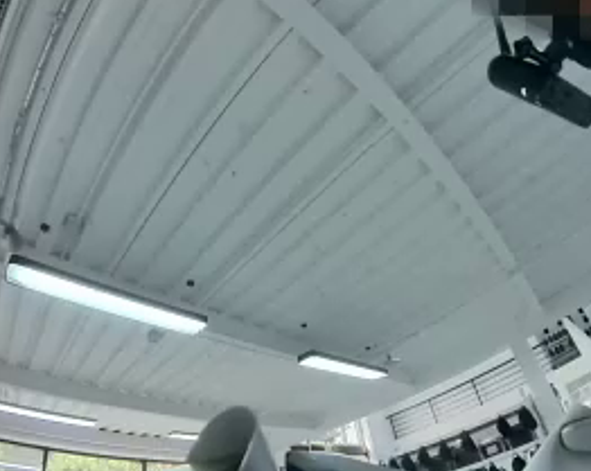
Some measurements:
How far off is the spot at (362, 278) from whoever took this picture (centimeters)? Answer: approximately 270.1 centimeters
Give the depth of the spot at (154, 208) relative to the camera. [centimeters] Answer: approximately 188.4 centimeters
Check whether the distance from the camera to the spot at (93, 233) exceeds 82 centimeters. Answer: yes
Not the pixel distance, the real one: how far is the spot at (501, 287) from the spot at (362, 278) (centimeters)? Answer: approximately 174.1 centimeters
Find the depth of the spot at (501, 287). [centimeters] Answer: approximately 326.2 centimeters
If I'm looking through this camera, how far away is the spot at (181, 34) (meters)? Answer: approximately 1.332 meters
